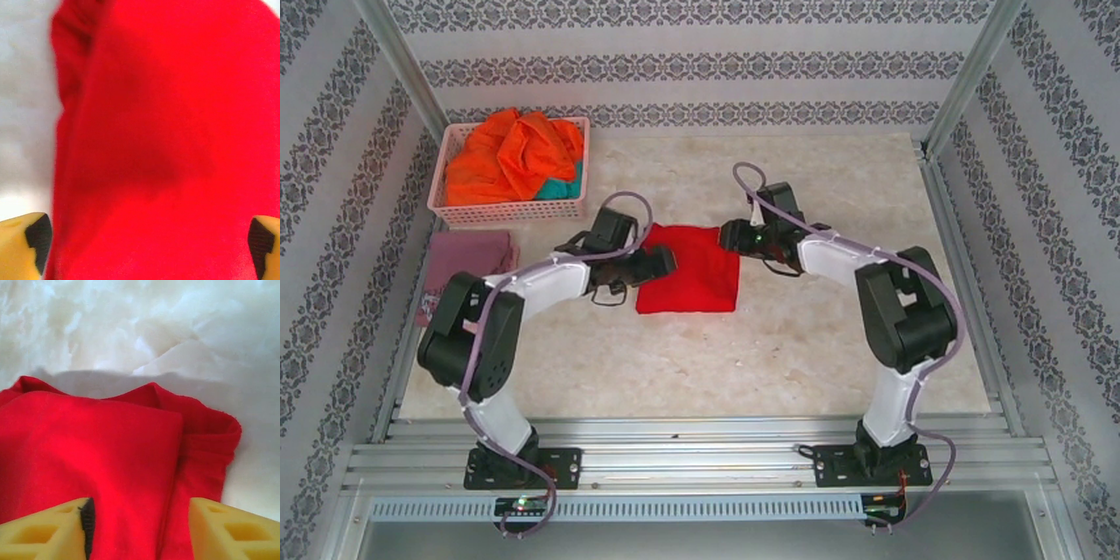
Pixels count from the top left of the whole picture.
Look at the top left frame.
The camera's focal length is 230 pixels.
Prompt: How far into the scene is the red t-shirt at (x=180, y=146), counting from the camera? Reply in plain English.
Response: About 15.2 centimeters.

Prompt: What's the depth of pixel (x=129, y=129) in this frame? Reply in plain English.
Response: The depth is 13.6 centimeters.

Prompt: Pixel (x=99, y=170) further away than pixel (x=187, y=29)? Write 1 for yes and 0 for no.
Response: 0

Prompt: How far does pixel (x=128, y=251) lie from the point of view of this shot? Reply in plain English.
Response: Estimated at 13.9 centimeters.

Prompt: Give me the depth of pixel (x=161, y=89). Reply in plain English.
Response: About 14.4 centimeters.

